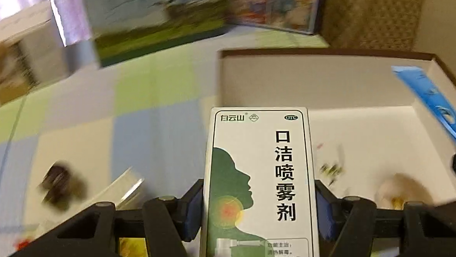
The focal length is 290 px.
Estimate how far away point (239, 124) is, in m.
0.158
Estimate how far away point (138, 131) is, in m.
0.416
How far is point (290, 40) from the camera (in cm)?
61.1
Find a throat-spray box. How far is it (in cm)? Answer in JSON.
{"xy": [259, 212], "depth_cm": 12.8}
